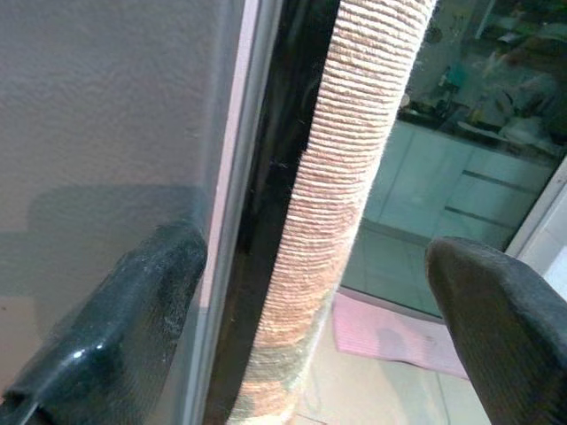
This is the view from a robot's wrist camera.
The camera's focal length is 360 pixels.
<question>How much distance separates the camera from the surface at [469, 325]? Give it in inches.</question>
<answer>That's 3.2 in.</answer>
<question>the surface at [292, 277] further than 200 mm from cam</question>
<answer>No.</answer>
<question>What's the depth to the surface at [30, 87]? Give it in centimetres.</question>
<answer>About 8.9 cm.</answer>
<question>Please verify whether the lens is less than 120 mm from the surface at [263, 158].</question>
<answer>Yes.</answer>
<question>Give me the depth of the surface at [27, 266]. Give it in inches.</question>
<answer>The depth is 4.6 in.</answer>
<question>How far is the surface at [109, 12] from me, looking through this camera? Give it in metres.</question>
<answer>Maybe 0.080 m.</answer>
